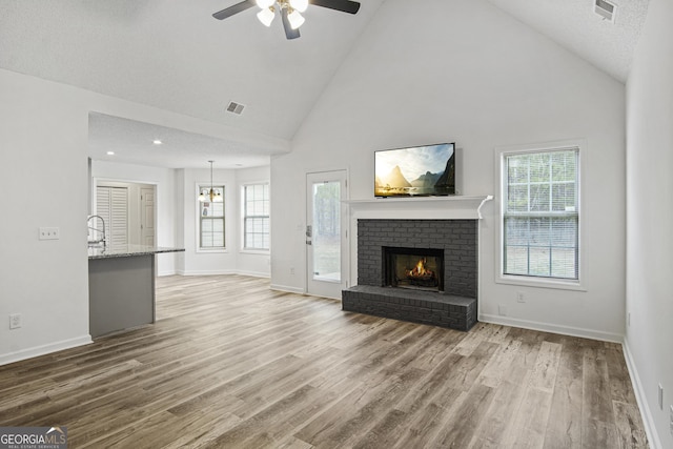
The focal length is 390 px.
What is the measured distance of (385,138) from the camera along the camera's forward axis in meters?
5.52

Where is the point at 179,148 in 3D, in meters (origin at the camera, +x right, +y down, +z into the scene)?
(-2.53, -1.22, 6.25)

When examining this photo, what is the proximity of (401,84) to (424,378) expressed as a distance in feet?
12.7

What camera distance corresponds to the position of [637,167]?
9.84 feet

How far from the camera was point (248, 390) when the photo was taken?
2908 millimetres

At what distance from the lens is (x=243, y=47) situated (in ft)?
15.1

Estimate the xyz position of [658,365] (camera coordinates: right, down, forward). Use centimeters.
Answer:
(178, 78, 214)

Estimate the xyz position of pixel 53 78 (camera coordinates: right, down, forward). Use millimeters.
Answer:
(-2678, -1381, 3666)

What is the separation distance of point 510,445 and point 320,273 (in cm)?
434

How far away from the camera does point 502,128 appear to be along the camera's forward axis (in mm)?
4598

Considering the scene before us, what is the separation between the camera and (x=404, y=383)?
3.04 metres

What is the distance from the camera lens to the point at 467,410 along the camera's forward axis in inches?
103

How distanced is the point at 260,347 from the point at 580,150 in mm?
3921

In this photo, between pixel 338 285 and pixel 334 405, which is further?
pixel 338 285

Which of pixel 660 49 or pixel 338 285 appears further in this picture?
pixel 338 285

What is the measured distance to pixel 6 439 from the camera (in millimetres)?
2281

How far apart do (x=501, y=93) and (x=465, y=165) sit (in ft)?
3.03

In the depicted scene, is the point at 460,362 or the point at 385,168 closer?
the point at 460,362

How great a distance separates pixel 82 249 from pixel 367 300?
10.9ft

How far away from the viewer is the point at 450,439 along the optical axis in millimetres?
2279

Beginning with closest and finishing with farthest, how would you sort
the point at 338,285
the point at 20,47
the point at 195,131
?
the point at 20,47 → the point at 195,131 → the point at 338,285

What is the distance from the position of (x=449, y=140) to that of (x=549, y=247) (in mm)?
1743

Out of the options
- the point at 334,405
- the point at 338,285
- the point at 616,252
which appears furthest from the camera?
the point at 338,285
